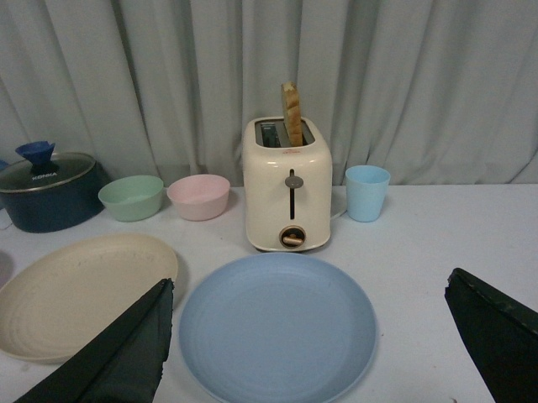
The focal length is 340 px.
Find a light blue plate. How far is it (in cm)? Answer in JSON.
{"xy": [277, 327], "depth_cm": 39.9}
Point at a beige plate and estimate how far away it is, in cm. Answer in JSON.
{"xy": [81, 290], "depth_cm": 46.0}
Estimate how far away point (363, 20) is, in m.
0.546
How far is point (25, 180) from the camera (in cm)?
57.0
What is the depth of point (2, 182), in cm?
56.7
